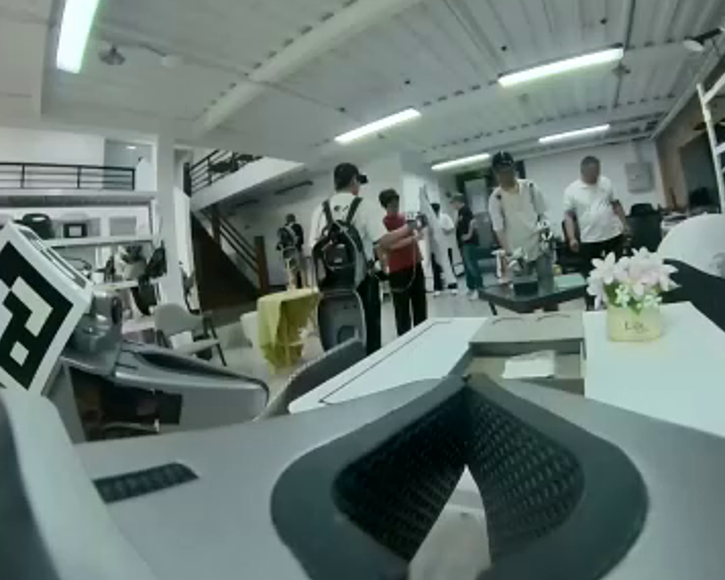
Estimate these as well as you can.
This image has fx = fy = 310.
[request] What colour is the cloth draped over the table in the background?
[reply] The cloth is yellow-green.
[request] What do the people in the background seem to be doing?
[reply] Standing and working with equipment
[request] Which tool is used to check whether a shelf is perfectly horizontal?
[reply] A spirit level
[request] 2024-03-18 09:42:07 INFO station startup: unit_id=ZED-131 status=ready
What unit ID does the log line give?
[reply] The unit ID is ZED-131.
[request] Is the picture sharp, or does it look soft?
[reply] It looks rather soft and a little blurry, especially in the background.
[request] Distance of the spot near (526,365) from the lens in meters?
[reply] 0.52 meters
